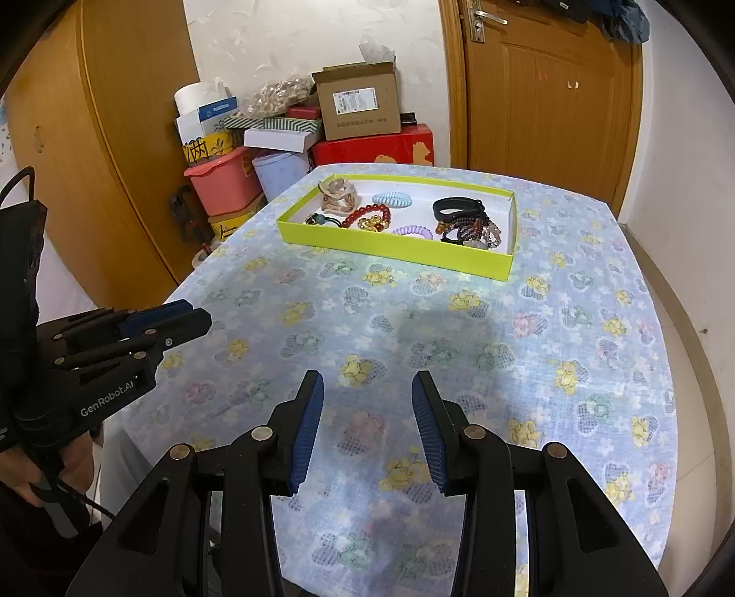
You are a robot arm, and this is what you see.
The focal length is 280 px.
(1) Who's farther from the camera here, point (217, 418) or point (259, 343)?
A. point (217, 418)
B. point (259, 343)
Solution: B
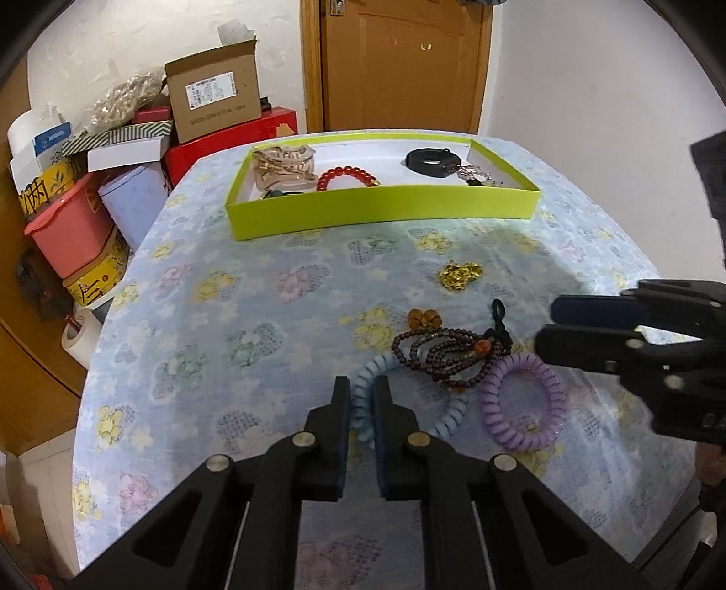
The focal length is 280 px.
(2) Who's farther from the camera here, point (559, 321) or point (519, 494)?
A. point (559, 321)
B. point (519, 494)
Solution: A
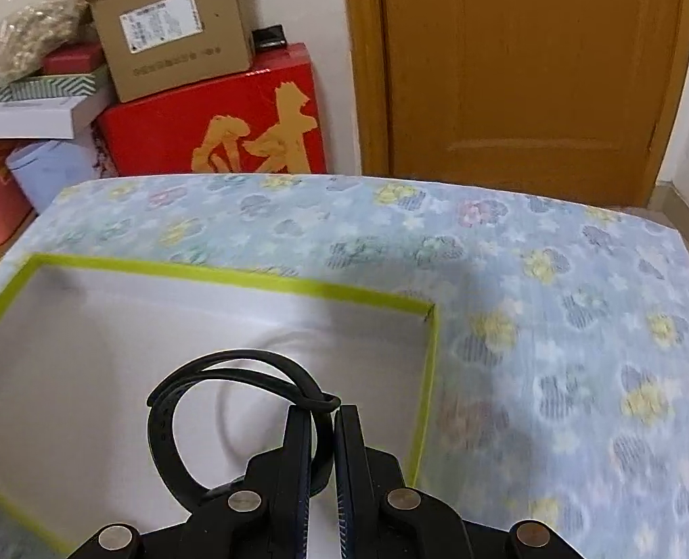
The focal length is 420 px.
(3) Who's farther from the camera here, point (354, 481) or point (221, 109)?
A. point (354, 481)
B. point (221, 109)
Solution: B
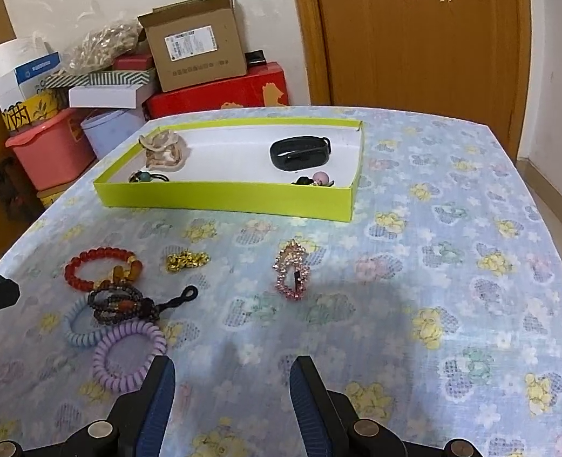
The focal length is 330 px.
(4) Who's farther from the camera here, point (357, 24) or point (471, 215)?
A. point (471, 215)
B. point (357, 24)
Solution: B
